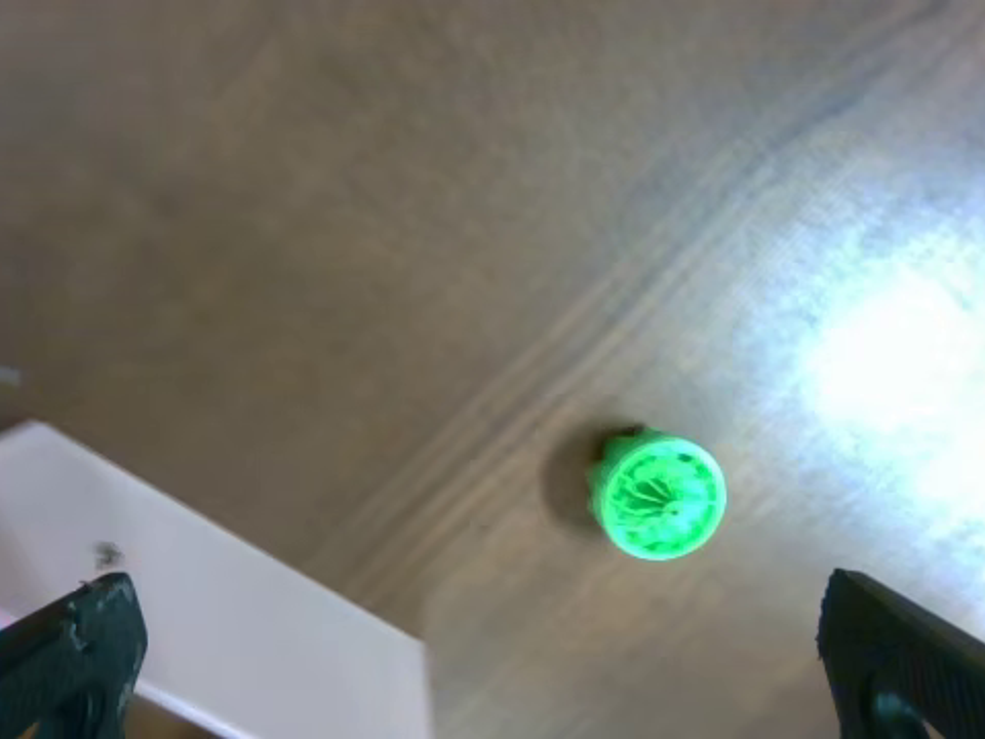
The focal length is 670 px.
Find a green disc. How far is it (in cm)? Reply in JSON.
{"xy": [659, 481], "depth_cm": 26.6}
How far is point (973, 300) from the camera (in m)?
0.296
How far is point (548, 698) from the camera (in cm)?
30.5
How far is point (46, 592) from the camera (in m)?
0.184
